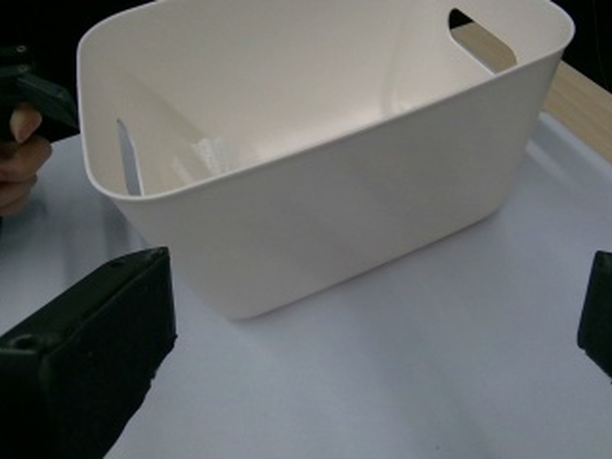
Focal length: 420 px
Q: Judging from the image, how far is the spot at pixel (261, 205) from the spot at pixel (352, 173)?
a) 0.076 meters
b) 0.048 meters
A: b
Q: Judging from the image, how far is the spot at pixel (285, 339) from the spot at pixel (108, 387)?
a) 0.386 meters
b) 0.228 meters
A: b
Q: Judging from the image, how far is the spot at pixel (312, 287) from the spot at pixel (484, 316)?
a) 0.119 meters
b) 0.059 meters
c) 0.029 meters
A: a
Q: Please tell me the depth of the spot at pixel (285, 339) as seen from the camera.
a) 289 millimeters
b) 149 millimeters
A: a
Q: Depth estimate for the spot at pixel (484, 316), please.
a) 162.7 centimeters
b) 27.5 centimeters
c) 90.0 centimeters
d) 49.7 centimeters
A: b
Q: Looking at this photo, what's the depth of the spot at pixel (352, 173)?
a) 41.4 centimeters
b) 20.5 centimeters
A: b
